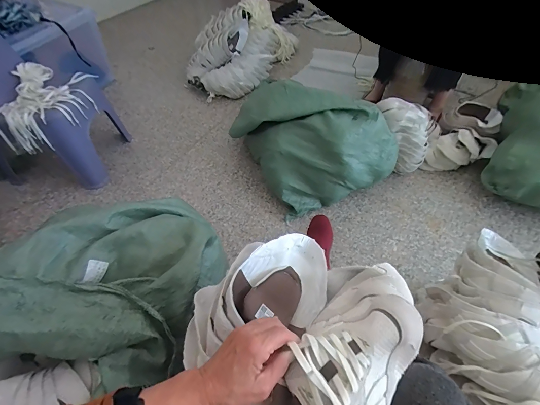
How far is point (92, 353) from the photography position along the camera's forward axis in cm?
49.2

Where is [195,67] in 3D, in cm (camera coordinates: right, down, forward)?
(-38.6, -69.8, 146.7)

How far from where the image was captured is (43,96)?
956mm

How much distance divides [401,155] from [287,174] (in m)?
0.445

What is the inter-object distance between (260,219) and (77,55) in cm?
105.3

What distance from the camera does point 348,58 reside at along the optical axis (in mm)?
1619

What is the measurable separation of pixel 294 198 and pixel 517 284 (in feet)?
2.144

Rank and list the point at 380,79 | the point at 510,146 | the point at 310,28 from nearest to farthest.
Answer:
the point at 510,146
the point at 380,79
the point at 310,28

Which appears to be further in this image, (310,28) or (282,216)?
(310,28)

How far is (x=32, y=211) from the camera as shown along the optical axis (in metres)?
1.062

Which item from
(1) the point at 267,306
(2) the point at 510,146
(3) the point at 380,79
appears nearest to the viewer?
(1) the point at 267,306

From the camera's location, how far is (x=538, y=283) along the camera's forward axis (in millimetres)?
630

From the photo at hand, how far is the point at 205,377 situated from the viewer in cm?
32.1

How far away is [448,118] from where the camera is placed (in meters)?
1.305

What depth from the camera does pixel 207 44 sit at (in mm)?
1428

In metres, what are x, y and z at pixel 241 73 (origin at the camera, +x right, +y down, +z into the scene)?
(-0.151, -0.672, 1.477)

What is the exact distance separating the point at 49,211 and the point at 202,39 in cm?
115.7

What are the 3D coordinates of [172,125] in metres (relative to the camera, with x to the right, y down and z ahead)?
(-0.474, -0.376, 1.386)

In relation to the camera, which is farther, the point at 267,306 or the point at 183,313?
the point at 183,313

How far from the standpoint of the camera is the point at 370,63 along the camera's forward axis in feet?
4.897

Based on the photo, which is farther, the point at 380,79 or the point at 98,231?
the point at 380,79

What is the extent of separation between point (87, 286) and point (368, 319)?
483mm

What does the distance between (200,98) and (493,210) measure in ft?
4.673
